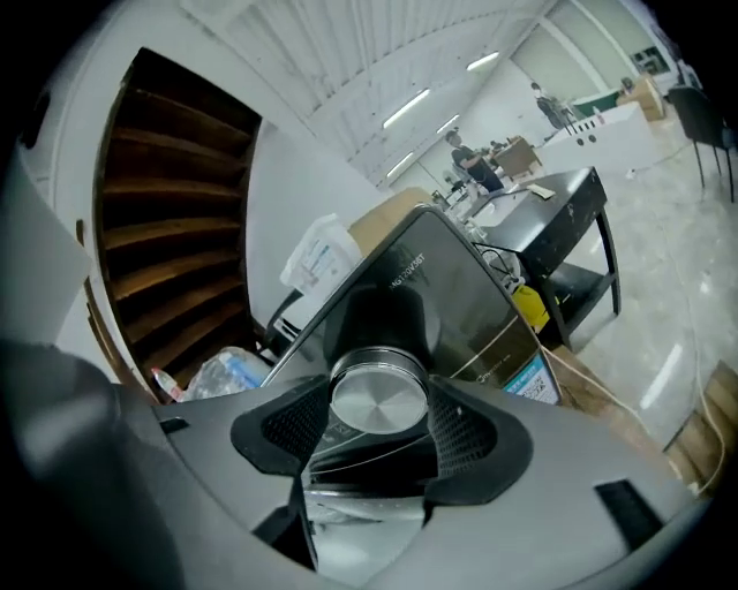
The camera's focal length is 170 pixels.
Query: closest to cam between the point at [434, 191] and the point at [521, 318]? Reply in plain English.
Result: the point at [521, 318]
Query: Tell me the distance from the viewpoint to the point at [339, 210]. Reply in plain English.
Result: About 1450 millimeters.
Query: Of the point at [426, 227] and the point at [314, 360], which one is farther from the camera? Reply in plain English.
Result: That's the point at [314, 360].
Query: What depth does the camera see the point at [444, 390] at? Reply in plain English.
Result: Its depth is about 72 millimeters.
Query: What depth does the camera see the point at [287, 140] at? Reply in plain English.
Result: It's roughly 1212 millimeters from the lens.
